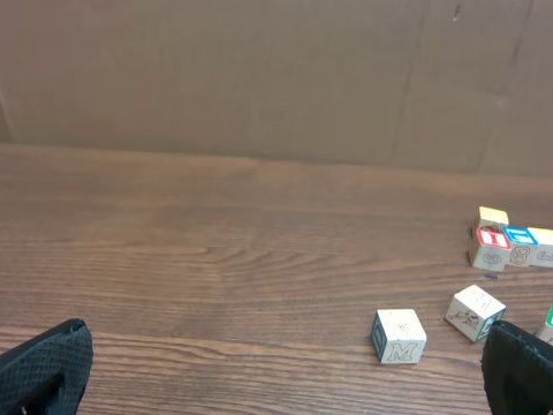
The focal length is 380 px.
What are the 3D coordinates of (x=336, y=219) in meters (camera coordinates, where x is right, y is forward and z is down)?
(0.075, 0.465, 0.015)

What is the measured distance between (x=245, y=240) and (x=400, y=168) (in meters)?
0.32

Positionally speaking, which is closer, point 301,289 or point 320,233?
point 301,289

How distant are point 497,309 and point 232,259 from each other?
243 millimetres

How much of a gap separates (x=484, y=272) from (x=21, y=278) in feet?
1.50

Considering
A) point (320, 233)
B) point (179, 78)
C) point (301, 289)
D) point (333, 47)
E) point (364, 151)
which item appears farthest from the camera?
point (364, 151)

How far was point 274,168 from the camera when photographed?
587 mm

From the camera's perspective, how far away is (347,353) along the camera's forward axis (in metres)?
0.29

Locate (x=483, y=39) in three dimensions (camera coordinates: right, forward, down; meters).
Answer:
(0.291, 0.519, -0.236)

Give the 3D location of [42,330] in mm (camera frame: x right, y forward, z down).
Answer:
(-187, 298, 98)

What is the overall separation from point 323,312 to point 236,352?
8.4 centimetres

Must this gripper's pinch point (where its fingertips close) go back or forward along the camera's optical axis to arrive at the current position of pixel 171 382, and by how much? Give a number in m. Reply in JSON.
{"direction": "forward", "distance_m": 0.171}

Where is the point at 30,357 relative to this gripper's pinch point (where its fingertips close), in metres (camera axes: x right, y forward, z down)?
(-0.047, -0.024, -0.005)

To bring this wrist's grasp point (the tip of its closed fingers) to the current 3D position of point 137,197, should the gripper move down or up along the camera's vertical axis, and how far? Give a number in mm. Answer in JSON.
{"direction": "up", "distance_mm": 47}

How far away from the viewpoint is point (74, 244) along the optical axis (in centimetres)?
39.6

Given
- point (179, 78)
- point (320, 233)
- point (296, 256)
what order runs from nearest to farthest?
point (296, 256)
point (320, 233)
point (179, 78)

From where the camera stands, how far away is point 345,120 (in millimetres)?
586

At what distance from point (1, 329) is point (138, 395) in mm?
135

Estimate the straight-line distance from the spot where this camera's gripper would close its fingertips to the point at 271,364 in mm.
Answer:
205

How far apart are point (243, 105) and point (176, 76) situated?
109 millimetres

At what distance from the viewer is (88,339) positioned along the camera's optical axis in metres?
0.09

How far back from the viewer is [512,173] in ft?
2.02

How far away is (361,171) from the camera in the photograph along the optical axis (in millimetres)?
594

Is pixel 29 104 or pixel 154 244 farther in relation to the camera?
pixel 29 104

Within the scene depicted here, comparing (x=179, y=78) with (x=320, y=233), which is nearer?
(x=320, y=233)

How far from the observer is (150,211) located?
46.0 cm

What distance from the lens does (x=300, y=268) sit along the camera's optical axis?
1.251ft
